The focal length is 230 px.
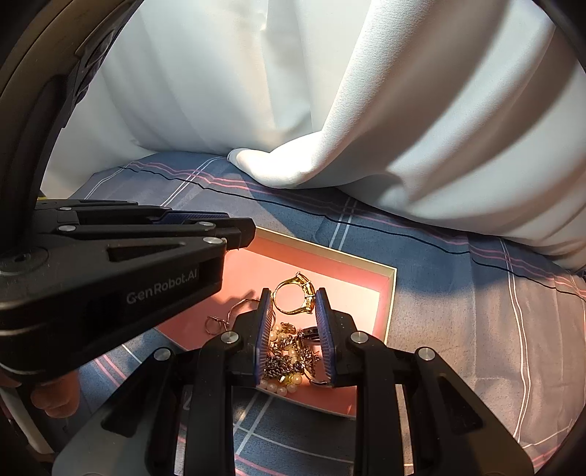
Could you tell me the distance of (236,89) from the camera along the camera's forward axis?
28.4 centimetres

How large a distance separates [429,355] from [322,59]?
26.7 centimetres

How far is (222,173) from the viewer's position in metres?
0.43

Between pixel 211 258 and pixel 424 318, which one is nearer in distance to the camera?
pixel 211 258

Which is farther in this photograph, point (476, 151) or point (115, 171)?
point (115, 171)

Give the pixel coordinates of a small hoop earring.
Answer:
(213,324)

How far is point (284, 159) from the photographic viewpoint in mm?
246

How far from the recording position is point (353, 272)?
23.6 centimetres

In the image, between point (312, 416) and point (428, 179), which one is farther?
point (428, 179)

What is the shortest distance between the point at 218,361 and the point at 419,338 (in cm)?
21.9

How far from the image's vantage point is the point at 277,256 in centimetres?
26.7

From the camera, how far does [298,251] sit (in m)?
0.25

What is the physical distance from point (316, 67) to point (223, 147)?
0.960 feet

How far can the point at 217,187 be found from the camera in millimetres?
391

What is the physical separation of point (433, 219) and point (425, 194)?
41mm

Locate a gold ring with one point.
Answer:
(305,287)

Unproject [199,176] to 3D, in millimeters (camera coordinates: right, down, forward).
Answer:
(-185, -121, 413)

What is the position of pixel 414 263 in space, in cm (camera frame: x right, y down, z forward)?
(15.8, 3.4, 26.3)

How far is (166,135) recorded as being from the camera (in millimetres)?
433
